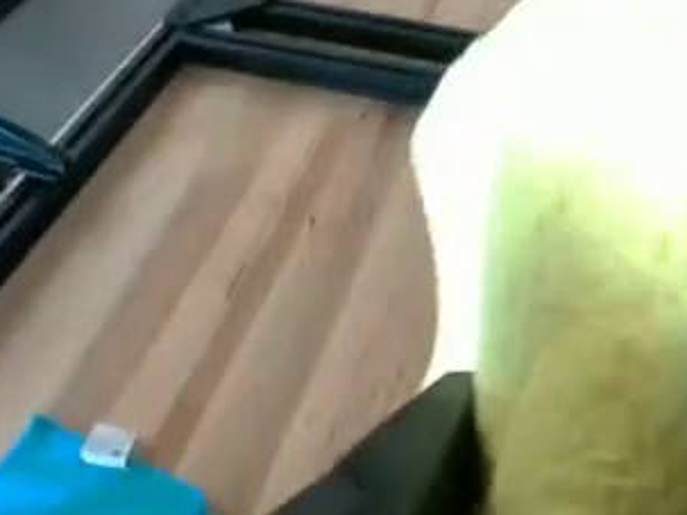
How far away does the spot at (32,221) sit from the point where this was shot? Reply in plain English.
The depth of the spot at (32,221) is 0.469 meters.

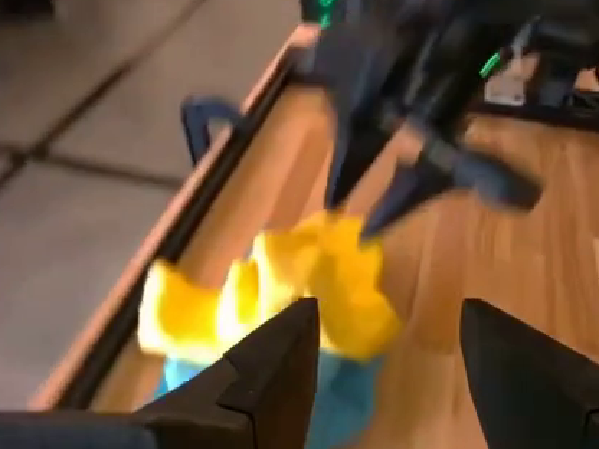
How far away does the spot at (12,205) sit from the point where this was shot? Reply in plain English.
The depth of the spot at (12,205) is 1.813 meters.

